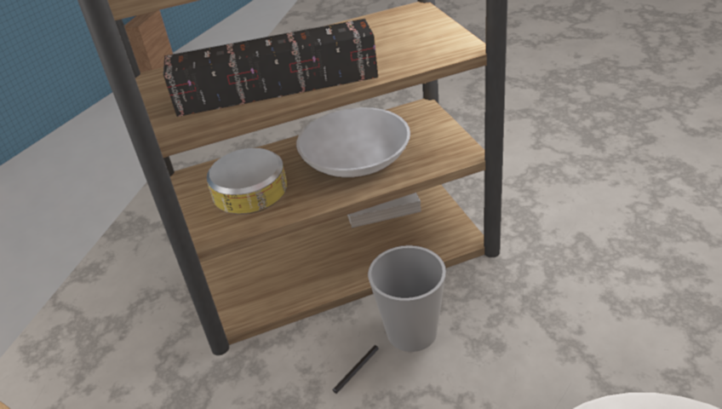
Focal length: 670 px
The box near (270, 66) has a depth from the camera of 24.7 inches.
The camera sees the point at (68, 377) at a depth of 29.9 inches.
As for the bowl near (353, 141) and the point at (160, 173), the farther away is the bowl near (353, 141).
Of the point at (83, 196) and the can near (247, 181), the camera is farther from the point at (83, 196).
Relative to the camera, the point at (354, 262) sits at a depth of 33.1 inches.
